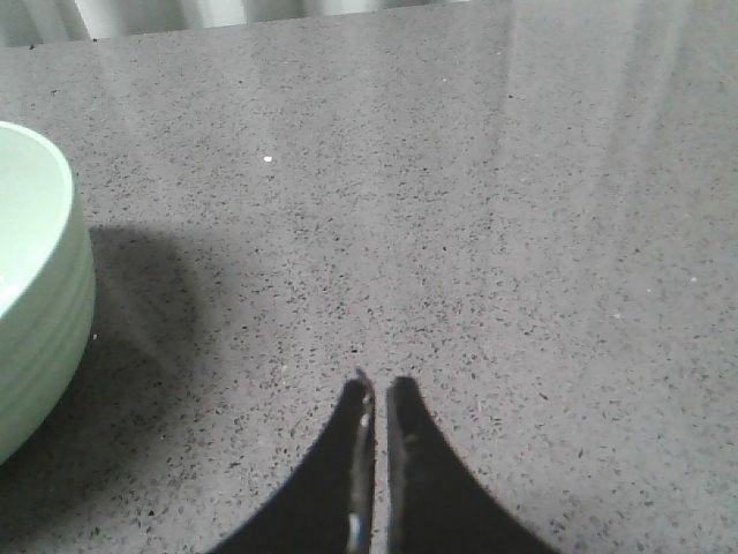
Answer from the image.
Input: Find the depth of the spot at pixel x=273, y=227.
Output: It's roughly 13.6 in from the lens.
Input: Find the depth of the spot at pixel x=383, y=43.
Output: It's roughly 20.4 in from the lens.
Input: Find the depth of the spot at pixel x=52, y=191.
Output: It's roughly 9.8 in from the lens.
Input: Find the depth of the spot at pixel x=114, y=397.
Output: It's roughly 10.4 in from the lens.
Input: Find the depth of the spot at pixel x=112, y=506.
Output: It's roughly 8.9 in from the lens.
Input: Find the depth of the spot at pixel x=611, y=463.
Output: It's roughly 8.8 in from the lens.
